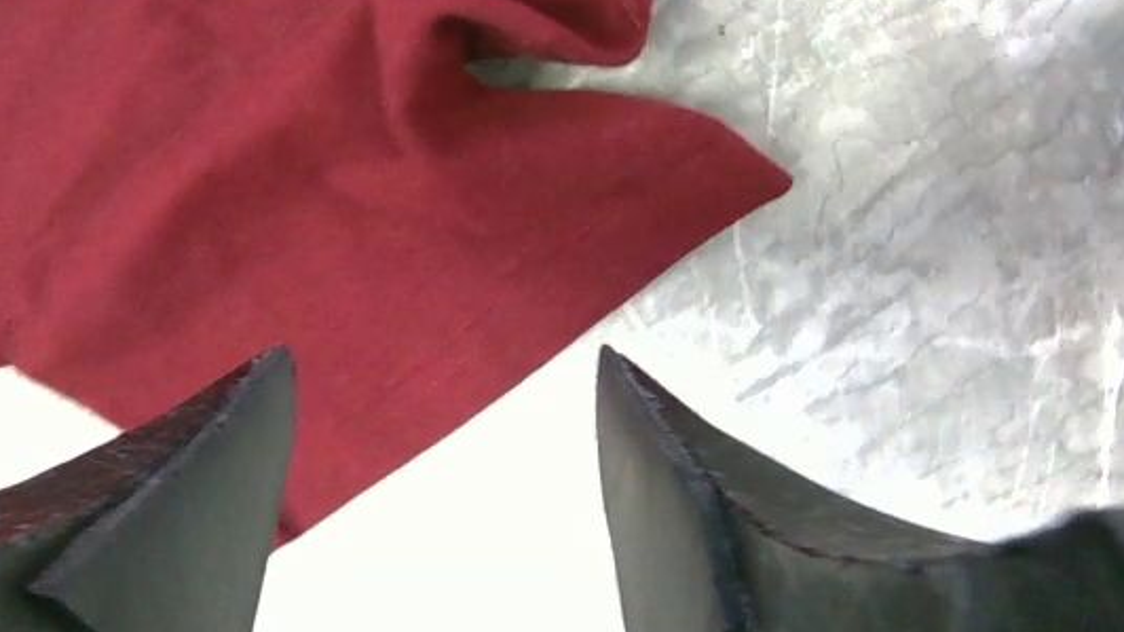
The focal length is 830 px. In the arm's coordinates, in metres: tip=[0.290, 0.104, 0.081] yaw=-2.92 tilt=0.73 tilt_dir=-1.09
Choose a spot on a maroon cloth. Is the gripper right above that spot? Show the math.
Maroon cloth: at (138, 119)
Where the gripper would land: (517, 296)
Error right in the picture ≈ -0.108 m
Error up in the picture ≈ 0.047 m
Picture right, in the arm's axes = (cos(yaw), sin(yaw)) = (cos(-2.92), sin(-2.92)) = (-0.976, -0.220)
Picture up, in the arm's axes = (-sin(yaw), cos(yaw)) = (0.220, -0.976)
Move = error right × picture right + error up × picture up = -0.108 × (-0.976, -0.220) + 0.047 × (0.220, -0.976) = (0.116, -0.022) m
Goal = tip + move = (0.290, 0.104) + (0.116, -0.022) = (0.406, 0.082) m
Length of the move = √(0.116² + (-0.022)²) = 0.118 m
Lined up (within 0.02 m)? 0.118 ≥ 0.02, so no
